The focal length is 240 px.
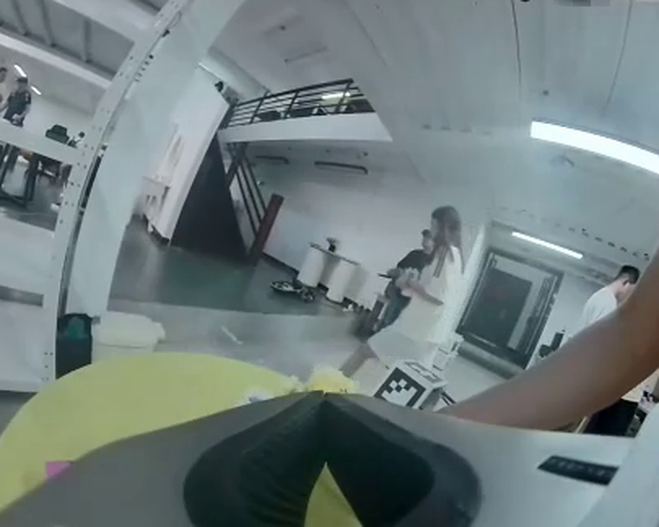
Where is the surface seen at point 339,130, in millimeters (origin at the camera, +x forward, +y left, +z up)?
(3469, -150, 2026)

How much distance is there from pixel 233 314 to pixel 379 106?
2529 mm

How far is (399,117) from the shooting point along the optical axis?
2537 millimetres

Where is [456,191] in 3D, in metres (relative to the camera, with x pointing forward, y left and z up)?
(3.649, -2.063, 1.182)

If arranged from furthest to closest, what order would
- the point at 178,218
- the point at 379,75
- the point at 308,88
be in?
the point at 308,88, the point at 178,218, the point at 379,75

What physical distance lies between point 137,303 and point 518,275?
685.8 cm

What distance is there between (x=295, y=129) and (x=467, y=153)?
113.93 inches

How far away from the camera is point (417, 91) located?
2.154 metres

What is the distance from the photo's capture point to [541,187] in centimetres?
257.0

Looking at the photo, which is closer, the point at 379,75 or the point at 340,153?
the point at 379,75

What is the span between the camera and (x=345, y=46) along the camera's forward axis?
1702 millimetres

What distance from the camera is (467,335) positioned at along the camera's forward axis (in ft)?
17.763

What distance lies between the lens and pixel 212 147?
16.910 ft

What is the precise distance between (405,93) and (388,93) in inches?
8.30

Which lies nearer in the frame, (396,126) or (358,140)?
(396,126)

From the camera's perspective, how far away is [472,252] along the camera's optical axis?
342.9 centimetres

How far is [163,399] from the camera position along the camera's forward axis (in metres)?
0.332

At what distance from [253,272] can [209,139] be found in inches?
78.86

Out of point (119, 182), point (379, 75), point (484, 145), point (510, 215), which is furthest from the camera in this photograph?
point (510, 215)

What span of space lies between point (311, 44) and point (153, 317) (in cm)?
732.9

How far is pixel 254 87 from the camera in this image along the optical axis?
6.715 m

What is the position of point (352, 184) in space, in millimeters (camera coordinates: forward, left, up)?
(4638, -444, 1543)

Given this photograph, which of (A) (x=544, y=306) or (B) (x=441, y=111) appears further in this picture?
(A) (x=544, y=306)
